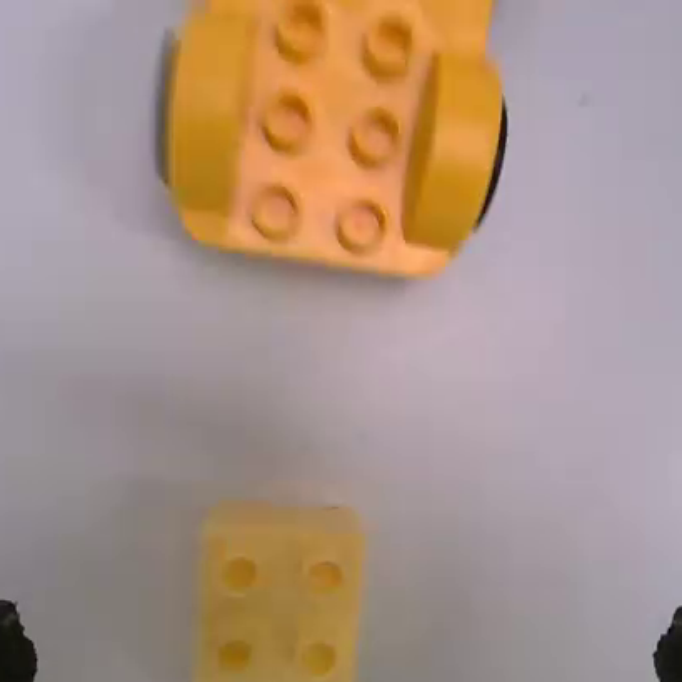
What is the Euclidean distance from the gripper fingertips to the block seen at (282, 567)?
[a] 1.4 inches
[b] 0.7 inches
[c] 2.7 inches
Answer:
a
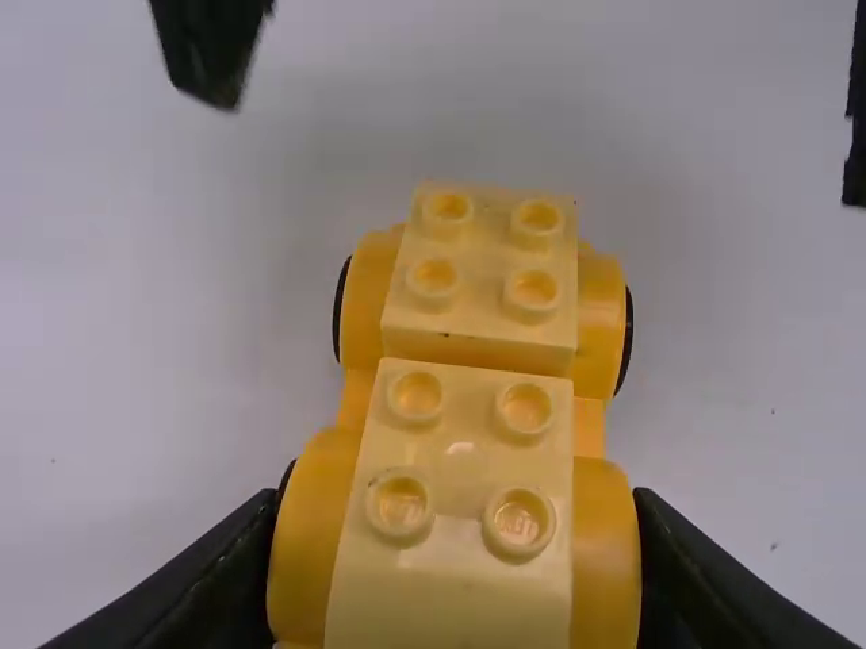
What is the Euclidean distance from the gripper fingertips to the light yellow block seen at (455, 550)?
[a] 1.0 inches
[b] 1.5 inches
Answer:
a
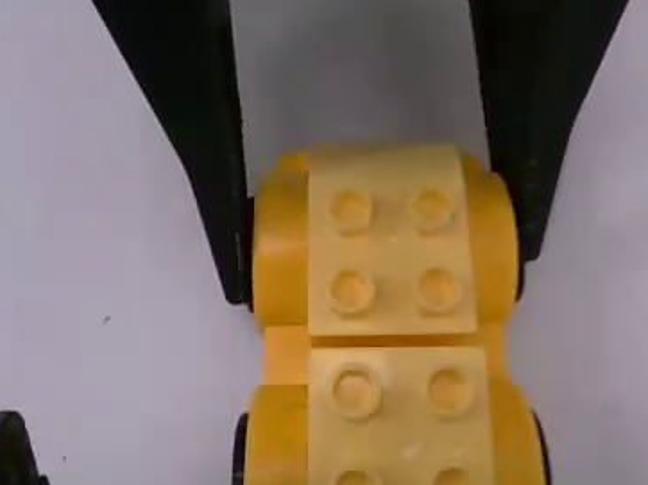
What is the Euclidean distance from the gripper fingertips to the pale yellow studded block seen at (391, 256)?
[a] 1.0 inches
[b] 3.3 inches
[c] 6.0 inches
[d] 1.8 inches
Answer:
d
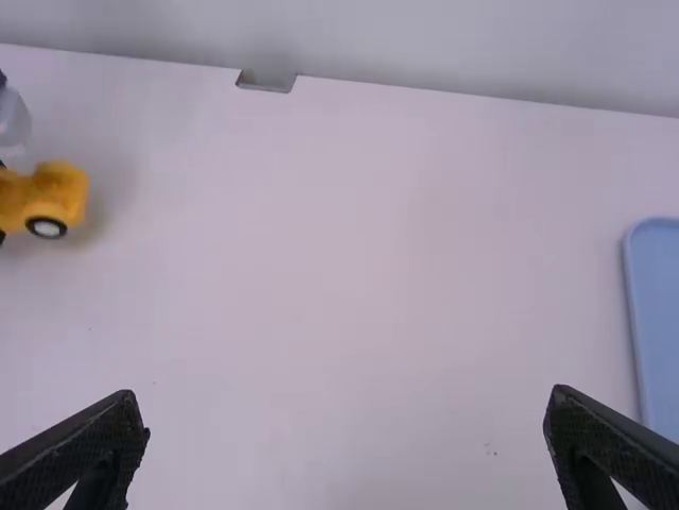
What is the Euclidean distance from the gripper fingertips to the blue tray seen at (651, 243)?
[a] 14.2 inches
[b] 27.9 inches
Answer:
a
